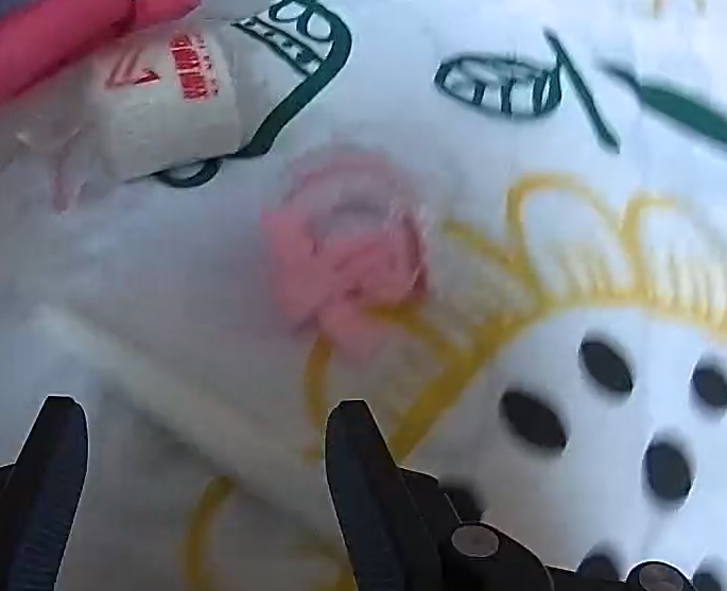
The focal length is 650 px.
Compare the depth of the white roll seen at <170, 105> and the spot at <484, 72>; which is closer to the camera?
white roll seen at <170, 105>
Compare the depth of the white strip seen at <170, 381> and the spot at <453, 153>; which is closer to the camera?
white strip seen at <170, 381>
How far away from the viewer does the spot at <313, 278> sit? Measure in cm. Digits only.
16
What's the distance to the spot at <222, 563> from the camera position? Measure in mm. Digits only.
127
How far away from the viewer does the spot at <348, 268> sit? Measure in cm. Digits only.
17
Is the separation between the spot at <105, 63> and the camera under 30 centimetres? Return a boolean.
true
